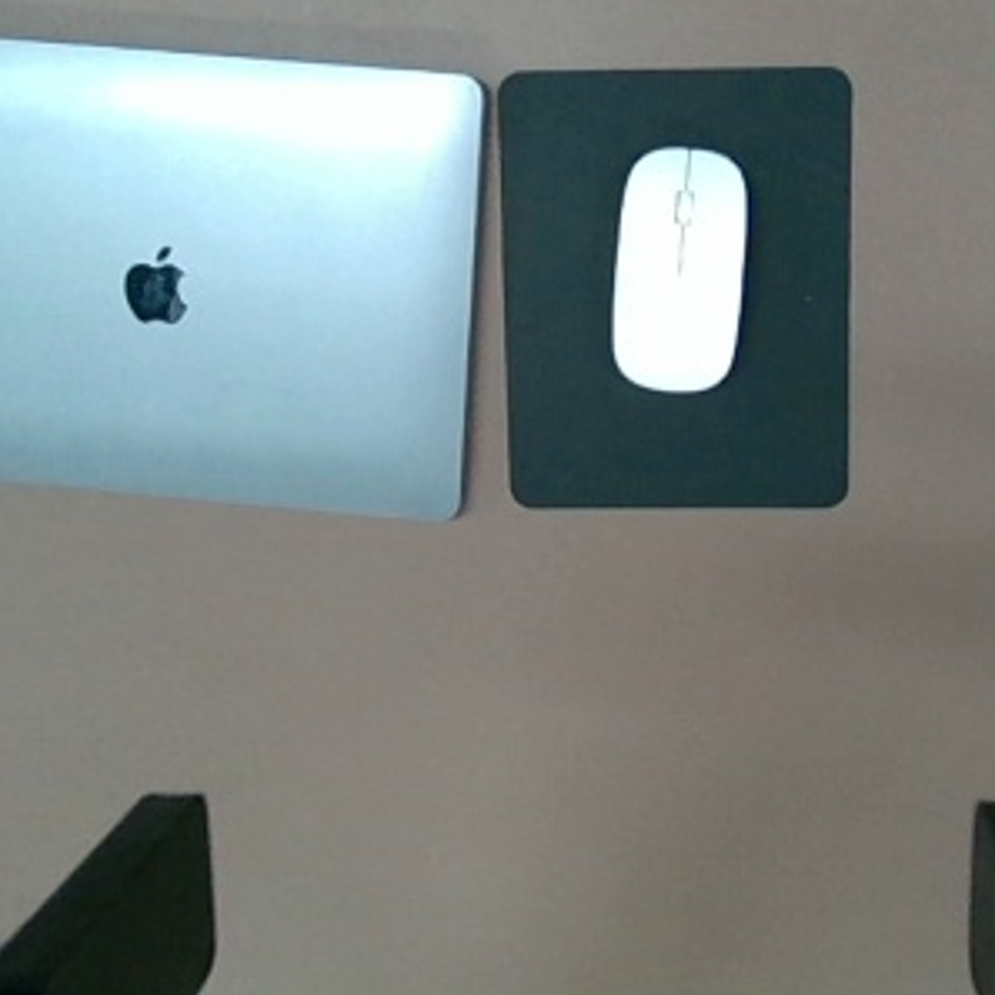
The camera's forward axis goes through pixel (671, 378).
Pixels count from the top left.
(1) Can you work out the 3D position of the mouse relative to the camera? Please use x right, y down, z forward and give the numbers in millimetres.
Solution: [7, -82, 593]
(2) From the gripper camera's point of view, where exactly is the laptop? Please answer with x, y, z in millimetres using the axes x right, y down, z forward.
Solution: [-249, -50, 610]
